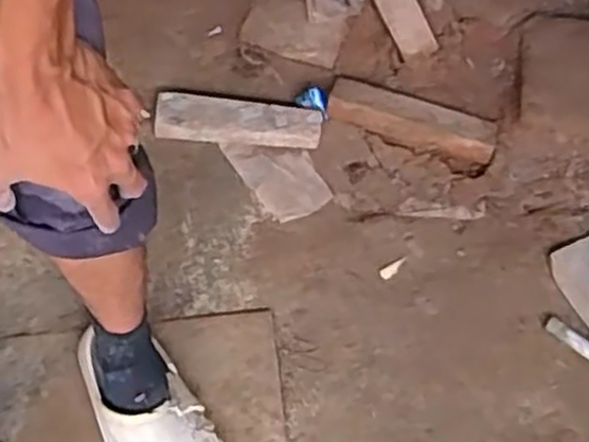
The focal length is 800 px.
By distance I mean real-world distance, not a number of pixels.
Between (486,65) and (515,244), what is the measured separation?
30.5 centimetres

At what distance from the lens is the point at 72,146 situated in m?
0.514

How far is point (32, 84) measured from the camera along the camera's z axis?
1.562 feet

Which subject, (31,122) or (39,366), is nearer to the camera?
(31,122)

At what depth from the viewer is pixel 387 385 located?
1.003m

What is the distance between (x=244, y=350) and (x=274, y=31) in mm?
519

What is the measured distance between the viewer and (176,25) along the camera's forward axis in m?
1.253

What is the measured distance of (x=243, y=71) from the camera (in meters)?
1.232

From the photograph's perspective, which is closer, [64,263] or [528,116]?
[64,263]

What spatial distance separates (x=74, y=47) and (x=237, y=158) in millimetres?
649

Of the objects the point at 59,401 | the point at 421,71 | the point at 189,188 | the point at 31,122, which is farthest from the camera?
the point at 421,71

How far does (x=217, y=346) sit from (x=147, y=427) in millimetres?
158

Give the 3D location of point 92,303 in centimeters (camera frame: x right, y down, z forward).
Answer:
(-20.0, 8.2, 78.9)

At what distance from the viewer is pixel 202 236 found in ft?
3.554

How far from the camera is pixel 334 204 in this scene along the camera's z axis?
1135 millimetres

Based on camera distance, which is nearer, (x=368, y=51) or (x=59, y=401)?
(x=59, y=401)

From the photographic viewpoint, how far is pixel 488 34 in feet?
4.113

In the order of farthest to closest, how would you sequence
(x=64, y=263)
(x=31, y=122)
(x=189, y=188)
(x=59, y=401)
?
1. (x=189, y=188)
2. (x=59, y=401)
3. (x=64, y=263)
4. (x=31, y=122)

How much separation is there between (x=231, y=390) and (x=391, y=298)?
248 millimetres

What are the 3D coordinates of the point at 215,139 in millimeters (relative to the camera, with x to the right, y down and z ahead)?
(-111, -113, 1133)

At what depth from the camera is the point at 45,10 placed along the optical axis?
43.7 centimetres

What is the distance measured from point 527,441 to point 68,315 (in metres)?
0.599

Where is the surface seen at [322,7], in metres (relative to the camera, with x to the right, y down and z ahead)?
(0.043, -0.327, 1.262)
